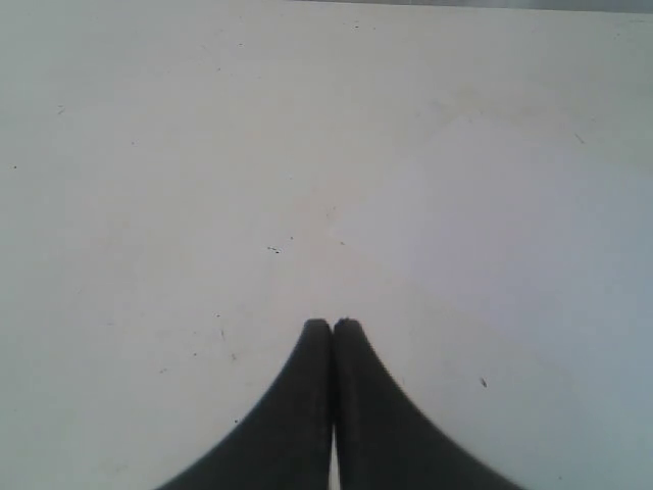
Operator: The spot at pixel (582,161) — depth (mm)? Roughly is fine. Number only.
Robot: 404
Operator: Taking depth into account, what's the distance between the spot at pixel (200,294) and the spot at pixel (582,161) (mm)? Roughly is fine. Number only.
Robot: 313
Operator: how far behind the spot at pixel (172,336), depth-wise, is the spot at pixel (227,133) (mm)? Roughly is fine. Number only.
Robot: 153
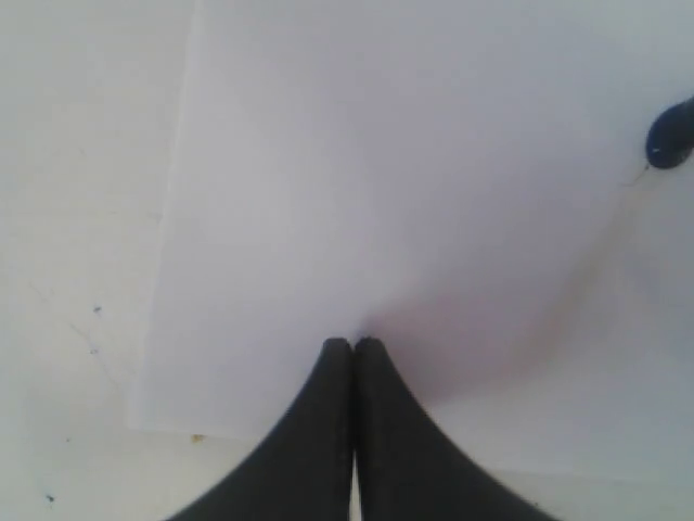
Operator: The spot at pixel (267,244) — depth (mm)? Roughly is fine. Number only.
Robot: 127
Operator: Taking depth into account, what's the distance between the spot at pixel (267,244) and the spot at pixel (255,63) (mm)? Roughly is fine. Number only.
Robot: 43
